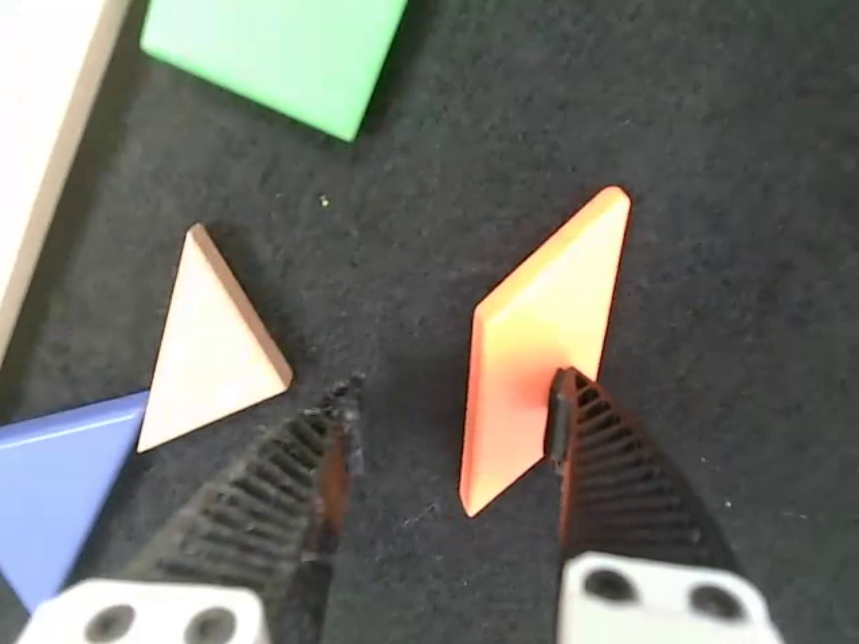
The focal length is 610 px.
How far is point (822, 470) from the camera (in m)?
0.14
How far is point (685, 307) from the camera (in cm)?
12.7
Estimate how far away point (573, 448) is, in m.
0.10
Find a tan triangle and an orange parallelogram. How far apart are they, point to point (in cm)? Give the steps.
Tan triangle: pixel (208, 342), depth ≈ 11.6 cm
Orange parallelogram: pixel (544, 337), depth ≈ 12.1 cm
Gap across the image ≈ 6.5 cm
Depth gap = 12.1 − 11.6 = 0.5 cm
Total distance = √(gap across the image² + depth gap²) = √(6.5² + 0.5²) = 6.5 cm
